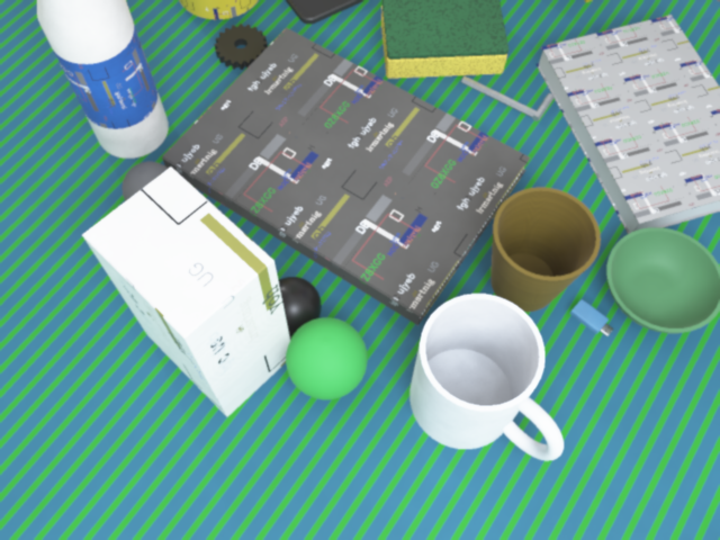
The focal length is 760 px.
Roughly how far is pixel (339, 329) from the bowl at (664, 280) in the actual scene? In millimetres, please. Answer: 261 mm
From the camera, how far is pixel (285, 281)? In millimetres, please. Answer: 544 mm
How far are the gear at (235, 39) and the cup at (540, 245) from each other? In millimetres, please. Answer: 330 mm
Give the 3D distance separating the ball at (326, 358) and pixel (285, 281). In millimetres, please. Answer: 72 mm
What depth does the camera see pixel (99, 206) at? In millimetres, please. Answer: 617 mm
